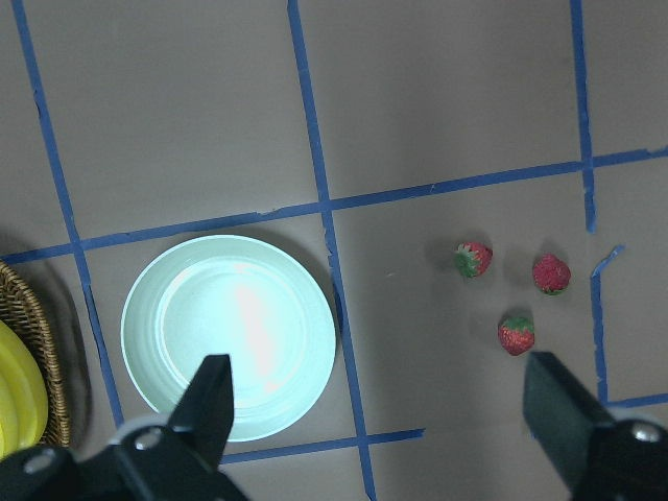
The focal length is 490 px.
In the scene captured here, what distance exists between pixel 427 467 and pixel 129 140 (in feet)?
1.400

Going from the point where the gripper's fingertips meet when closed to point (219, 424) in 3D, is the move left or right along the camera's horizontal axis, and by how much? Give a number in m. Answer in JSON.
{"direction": "left", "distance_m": 0.044}

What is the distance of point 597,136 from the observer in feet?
1.415

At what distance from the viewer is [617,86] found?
423mm

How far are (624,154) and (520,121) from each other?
9.9 centimetres

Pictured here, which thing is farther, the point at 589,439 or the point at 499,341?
the point at 499,341

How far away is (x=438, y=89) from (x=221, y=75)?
191 mm

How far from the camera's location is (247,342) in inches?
18.43

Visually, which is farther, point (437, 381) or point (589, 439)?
point (437, 381)

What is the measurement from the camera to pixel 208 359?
0.140 m

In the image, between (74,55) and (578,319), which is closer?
(74,55)

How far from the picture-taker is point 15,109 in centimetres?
43.7

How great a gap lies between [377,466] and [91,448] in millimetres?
292

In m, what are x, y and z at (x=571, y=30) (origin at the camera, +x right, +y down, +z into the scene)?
(0.195, -0.186, 0.415)

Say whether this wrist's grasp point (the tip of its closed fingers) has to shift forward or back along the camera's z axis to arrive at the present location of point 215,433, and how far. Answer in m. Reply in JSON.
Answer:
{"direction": "back", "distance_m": 0.033}

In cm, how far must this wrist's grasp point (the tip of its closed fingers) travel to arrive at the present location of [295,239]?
30.3

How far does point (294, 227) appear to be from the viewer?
452mm

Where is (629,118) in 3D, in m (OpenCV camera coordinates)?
(0.253, -0.114, 0.428)

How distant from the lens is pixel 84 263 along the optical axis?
462 millimetres

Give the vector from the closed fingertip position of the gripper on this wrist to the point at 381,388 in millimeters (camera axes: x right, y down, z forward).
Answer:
(27, 99, 320)

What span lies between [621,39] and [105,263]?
503 mm

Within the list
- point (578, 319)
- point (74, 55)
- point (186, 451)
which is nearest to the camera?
point (186, 451)

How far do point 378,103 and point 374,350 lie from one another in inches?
9.04

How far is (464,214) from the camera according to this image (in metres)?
0.447

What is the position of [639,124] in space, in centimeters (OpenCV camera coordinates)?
(26.2, -10.9, 42.9)

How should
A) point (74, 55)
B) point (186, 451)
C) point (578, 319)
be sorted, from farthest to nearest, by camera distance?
point (578, 319)
point (74, 55)
point (186, 451)

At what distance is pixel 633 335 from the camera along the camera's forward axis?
46.6 centimetres
